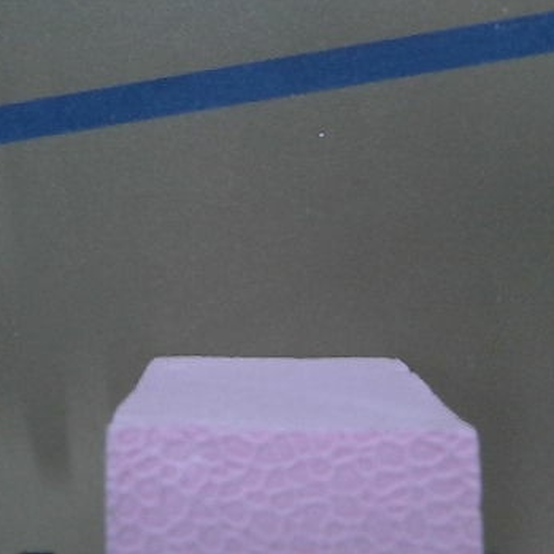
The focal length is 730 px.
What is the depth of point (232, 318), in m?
0.18
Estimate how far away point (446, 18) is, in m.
0.18
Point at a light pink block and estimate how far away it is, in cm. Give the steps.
Pixel: (243, 457)
Edge pixels: (107, 457), (478, 457)
Apparent size = 478 - 107 = 371 px
True size: about 6.1 cm
Distance from the camera = focal length * true size / apparent size = 730 * 6.1 / 371 = 12.0 cm
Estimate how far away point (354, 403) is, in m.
0.14
